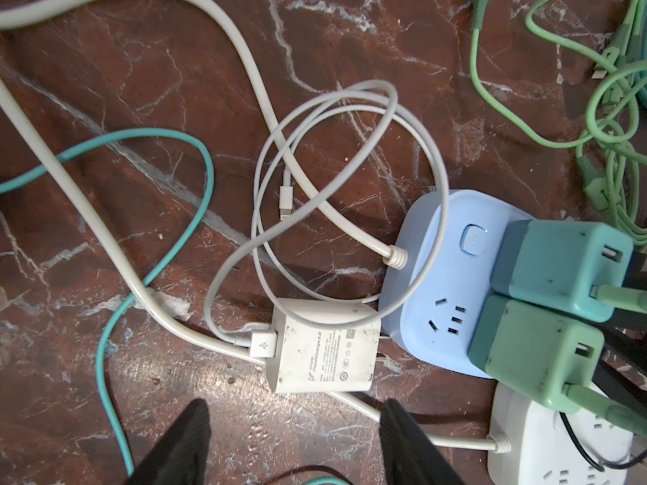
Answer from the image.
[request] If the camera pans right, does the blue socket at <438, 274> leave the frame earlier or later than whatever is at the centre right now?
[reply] later
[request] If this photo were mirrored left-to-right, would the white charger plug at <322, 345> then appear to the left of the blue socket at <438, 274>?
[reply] no
